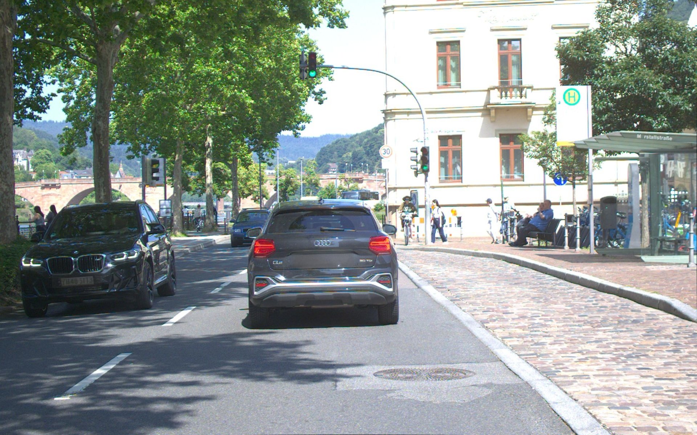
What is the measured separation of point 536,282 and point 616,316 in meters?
6.18

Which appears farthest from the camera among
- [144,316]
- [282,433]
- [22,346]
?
[144,316]

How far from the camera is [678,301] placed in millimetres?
14892

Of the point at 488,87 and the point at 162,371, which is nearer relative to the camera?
the point at 162,371

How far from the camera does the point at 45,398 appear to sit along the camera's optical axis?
10005 mm

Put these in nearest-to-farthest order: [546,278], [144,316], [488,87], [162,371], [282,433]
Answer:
1. [282,433]
2. [162,371]
3. [144,316]
4. [546,278]
5. [488,87]

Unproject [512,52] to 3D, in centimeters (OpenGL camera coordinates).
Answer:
(730, 705, -5471)

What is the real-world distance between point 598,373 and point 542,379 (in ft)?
1.57

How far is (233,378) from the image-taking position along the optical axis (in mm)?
10564

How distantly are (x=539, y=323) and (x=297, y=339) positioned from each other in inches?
112

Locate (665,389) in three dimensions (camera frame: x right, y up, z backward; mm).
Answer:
(2368, -1305, -9223)

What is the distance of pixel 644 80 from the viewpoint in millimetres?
28336

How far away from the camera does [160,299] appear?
19.0 m

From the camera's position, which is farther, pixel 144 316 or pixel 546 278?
pixel 546 278

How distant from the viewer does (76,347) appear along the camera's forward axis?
13.7 m

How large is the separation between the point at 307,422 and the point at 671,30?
73.6ft

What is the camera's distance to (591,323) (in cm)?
1400

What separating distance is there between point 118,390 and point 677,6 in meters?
23.0

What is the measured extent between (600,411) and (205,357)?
4.94 metres

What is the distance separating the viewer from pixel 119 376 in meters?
11.0

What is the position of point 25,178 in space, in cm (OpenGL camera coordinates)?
(-658, 70, -2556)

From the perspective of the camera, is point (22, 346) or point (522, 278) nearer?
point (22, 346)

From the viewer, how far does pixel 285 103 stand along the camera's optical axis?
58.9 metres
